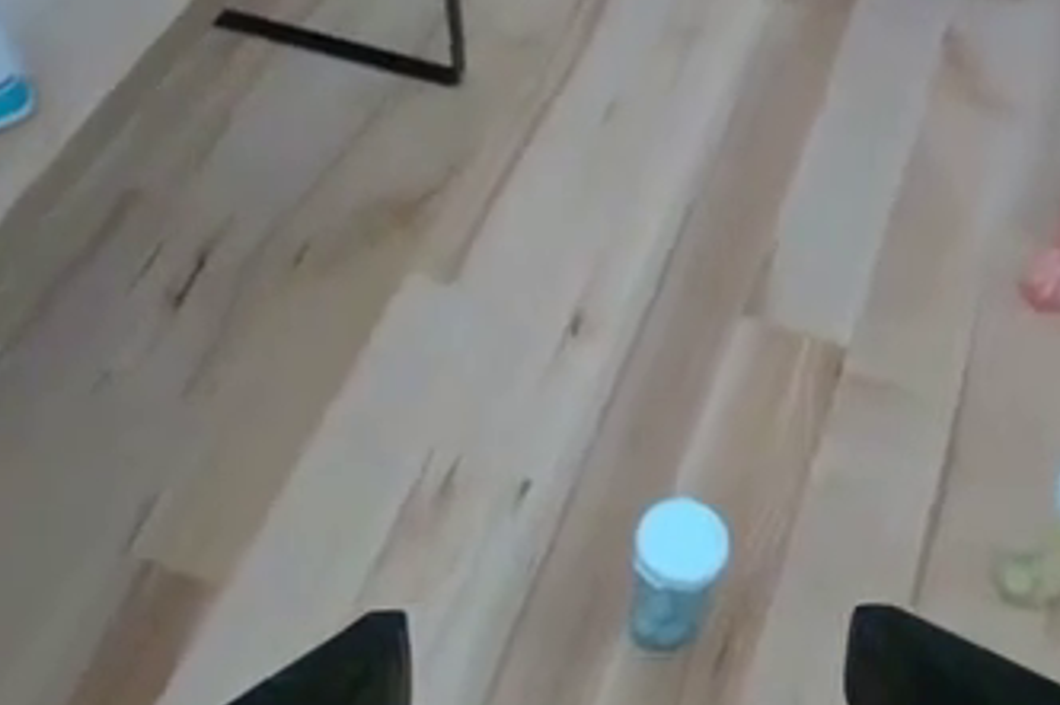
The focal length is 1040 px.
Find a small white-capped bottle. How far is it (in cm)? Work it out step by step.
Position in the image: (684, 534)
Endpoints: (636, 571), (719, 577)
Span in the image = sqrt((719 - 636)**2 + (577 - 571)**2) = 83 px
Actual span ~ 2.3 cm
Depth = focal length * actual span / span in the image = 1040 * 2.3 / 83 = 28.8 cm
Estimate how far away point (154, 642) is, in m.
0.35
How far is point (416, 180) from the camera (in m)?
0.45
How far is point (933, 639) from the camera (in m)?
0.10
